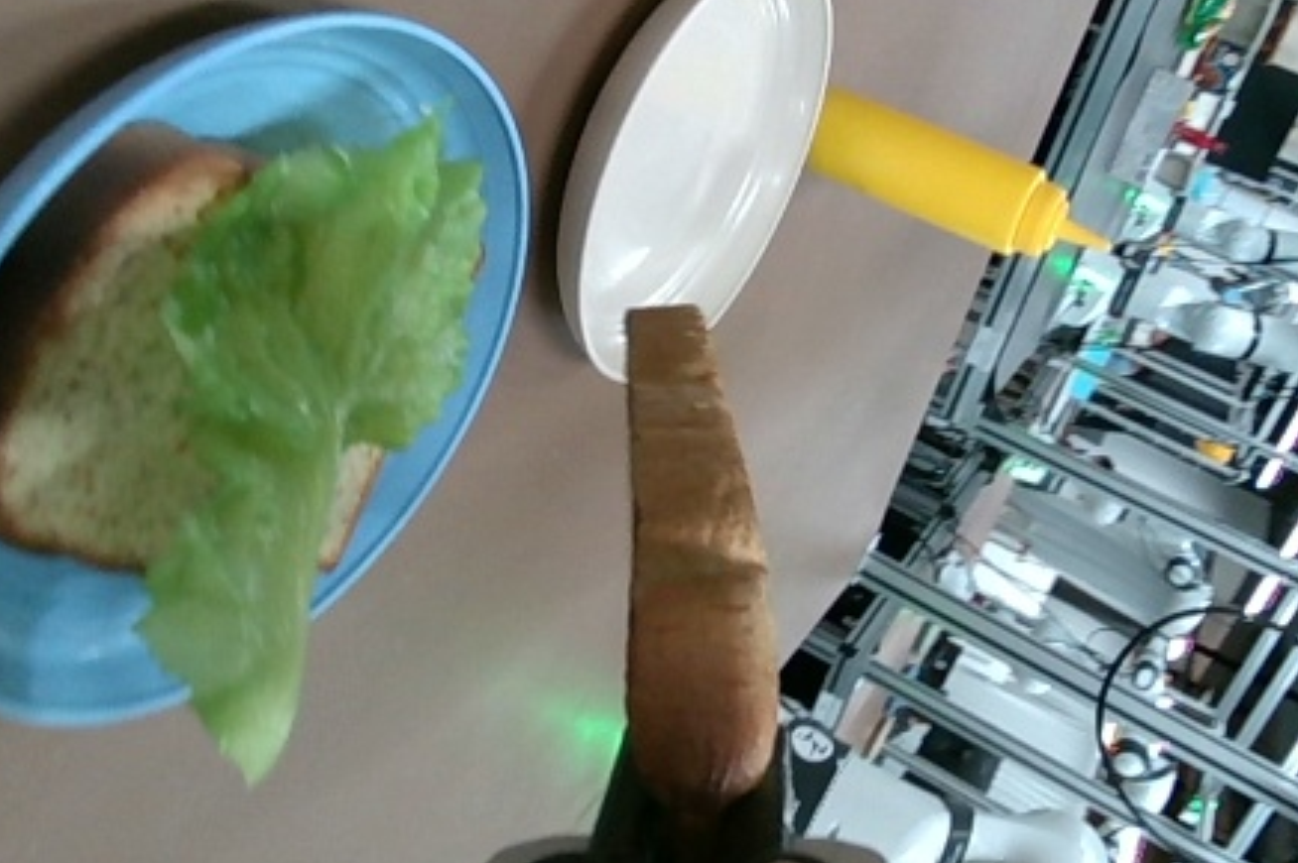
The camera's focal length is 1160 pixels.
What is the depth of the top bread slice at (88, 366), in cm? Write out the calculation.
Physical size ≈ 10.2 cm
Edge pixels: (41, 548), (151, 125)
Size in the image = √((151 - 41)² + (548 - 125)²) = 437 px
Distance = focal length · physical size / size in the image = 1160 · 10.2 / 437 = 27.1 cm
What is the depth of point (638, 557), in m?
0.146
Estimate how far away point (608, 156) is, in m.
0.425
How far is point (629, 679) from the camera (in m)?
0.135
